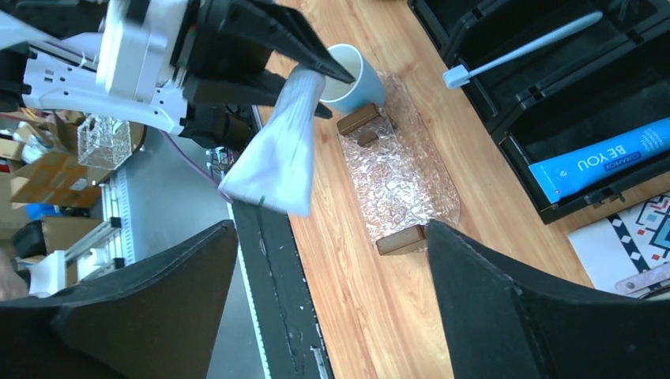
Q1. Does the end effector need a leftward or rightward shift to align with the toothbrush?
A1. right

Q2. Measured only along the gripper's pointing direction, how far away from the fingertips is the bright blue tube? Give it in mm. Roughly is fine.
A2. about 156 mm

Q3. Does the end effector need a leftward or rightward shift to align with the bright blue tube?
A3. right

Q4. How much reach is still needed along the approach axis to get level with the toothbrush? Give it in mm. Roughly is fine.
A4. about 287 mm

